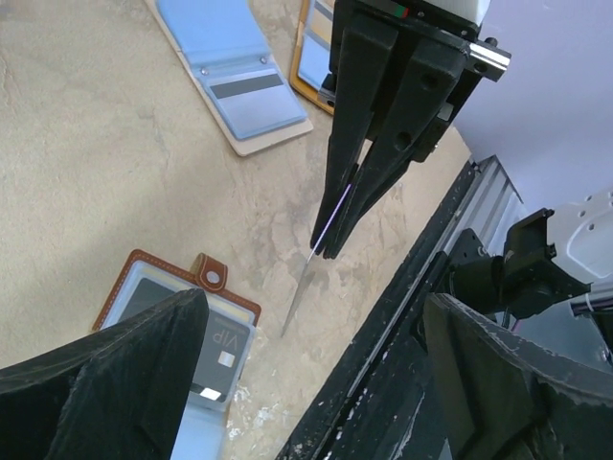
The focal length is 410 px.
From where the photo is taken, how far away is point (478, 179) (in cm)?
63.1

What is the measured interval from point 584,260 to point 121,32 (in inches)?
16.74

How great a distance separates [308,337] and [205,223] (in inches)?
5.04

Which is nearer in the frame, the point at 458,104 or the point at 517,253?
the point at 458,104

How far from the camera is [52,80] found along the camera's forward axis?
0.943 ft

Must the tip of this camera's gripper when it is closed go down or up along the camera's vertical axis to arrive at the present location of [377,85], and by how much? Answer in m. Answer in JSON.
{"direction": "up", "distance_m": 0.090}

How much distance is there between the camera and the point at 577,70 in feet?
1.785

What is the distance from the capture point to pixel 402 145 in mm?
198

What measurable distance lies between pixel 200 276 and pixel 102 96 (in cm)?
15.0

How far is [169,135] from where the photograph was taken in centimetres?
32.7

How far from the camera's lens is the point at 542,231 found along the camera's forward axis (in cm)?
38.6

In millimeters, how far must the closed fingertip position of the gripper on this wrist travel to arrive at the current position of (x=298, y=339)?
206

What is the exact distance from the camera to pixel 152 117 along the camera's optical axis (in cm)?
32.4

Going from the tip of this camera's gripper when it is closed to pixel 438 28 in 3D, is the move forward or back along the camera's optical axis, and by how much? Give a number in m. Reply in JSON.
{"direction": "forward", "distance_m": 0.019}

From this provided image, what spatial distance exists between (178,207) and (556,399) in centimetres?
29.1

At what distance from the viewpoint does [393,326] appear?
417 millimetres

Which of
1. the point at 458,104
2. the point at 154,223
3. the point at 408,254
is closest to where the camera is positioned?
the point at 458,104

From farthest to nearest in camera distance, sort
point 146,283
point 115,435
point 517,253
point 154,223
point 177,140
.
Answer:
point 517,253
point 177,140
point 154,223
point 146,283
point 115,435

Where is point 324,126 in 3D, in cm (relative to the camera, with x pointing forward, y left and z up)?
(44.2, -2.0, 11.0)

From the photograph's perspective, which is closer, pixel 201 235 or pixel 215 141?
pixel 201 235

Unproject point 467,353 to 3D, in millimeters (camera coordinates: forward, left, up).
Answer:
(98, -40, -30)

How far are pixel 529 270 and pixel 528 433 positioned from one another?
1.157ft

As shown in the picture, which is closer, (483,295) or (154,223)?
(154,223)

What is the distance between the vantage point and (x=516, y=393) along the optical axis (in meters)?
0.072

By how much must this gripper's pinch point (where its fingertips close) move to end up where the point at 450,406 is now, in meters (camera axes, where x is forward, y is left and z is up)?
(-0.036, -0.038, -0.024)

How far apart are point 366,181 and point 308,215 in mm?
184

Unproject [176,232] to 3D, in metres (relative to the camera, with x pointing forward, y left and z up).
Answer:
(0.307, 0.094, -0.002)
